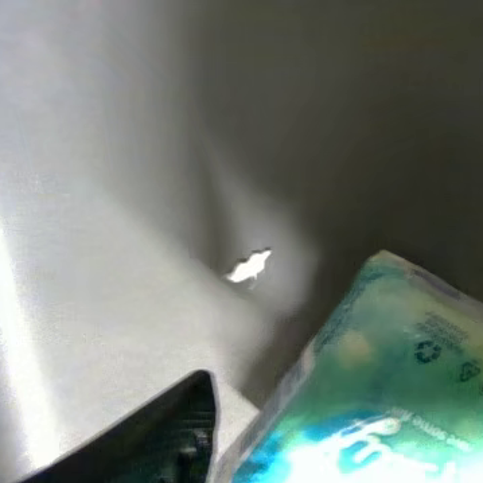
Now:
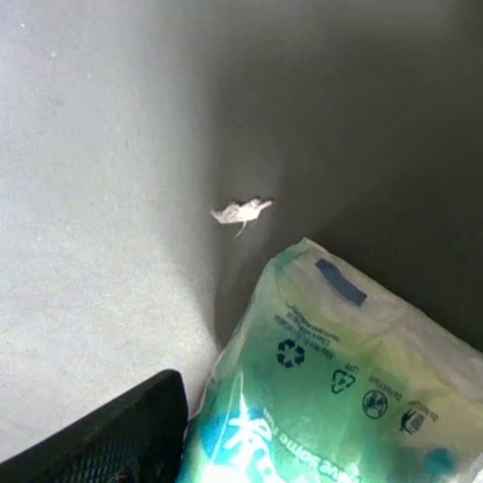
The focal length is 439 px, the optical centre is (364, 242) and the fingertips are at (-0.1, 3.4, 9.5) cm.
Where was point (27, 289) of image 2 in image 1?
[107, 390]
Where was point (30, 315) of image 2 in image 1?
[115, 409]
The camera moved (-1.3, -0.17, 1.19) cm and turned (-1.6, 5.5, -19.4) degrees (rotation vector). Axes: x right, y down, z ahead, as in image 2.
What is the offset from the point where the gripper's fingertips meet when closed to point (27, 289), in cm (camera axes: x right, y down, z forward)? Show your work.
Match in image 1: (107, 390)
Lens distortion: small
With the camera's turn undone = (107, 390) rotated by (1.6, -5.5, 19.4) degrees = (14, 280)
Disparity in x = 14 − 27 = -13 px
Pixels from centre = 14 − 364 = -350 px
Depth = (focal length × move right − pixels from centre × move ahead) / disparity = (439 × (-1.3) − (-350) × 1.19) / (-13) = (-570.7 − (-416.5)) / (-13) = -154.2 / (-13) = 11.9 cm
Right of the camera ≈ -9.3 cm
Down from the camera ≈ 1.3 cm
Offset = (right, down, depth) − fingertips = (-9.3, 1.3, 11.9) − (-0.1, 3.4, 9.5) = (-9.2, -2.1, 2.4) cm
Would the fingertips close on that exact spot? no
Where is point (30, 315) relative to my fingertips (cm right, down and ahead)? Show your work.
Match in image 1: (115, 409)
Lens distortion: small
With the camera's turn undone = (115, 409) rotated by (1.6, -5.5, 19.4) degrees = (16, 302)
Disparity in x = 16 − 30 = -14 px
Pixels from centre = 16 − 364 = -348 px
Depth = (focal length × move right − pixels from centre × move ahead) / disparity = (439 × (-1.3) − (-348) × 1.19) / (-14) = (-570.7 − (-414.12)) / (-14) = -156.58 / (-14) = 11.2 cm
Right of the camera = (x − centre x) × depth / focal length = (30 − 364) × 11.2 / 439 = -8.5 cm
Down from the camera = (y − centre y) × depth / focal length = (315 − 242) × 11.2 / 439 = 1.9 cm
Offset = (right, down, depth) − fingertips = (-8.5, 1.9, 11.2) − (-0.1, 3.4, 9.5) = (-8.4, -1.5, 1.7) cm
Would the fingertips close on that exact spot? no
